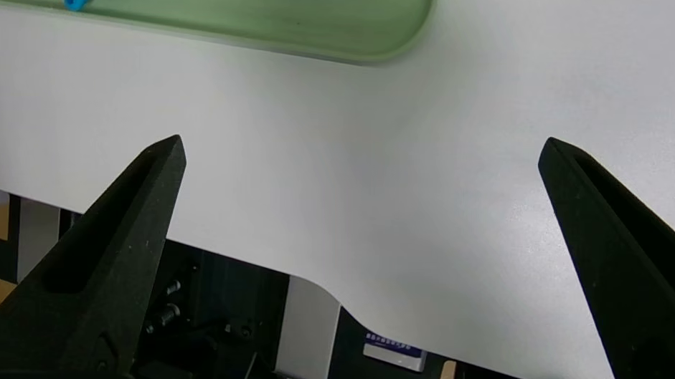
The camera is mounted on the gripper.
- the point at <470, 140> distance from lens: 26.6 cm
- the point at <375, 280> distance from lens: 29.5 cm
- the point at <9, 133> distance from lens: 34.1 cm
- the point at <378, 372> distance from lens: 43.0 cm
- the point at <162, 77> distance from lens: 30.2 cm
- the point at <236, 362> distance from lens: 48.2 cm
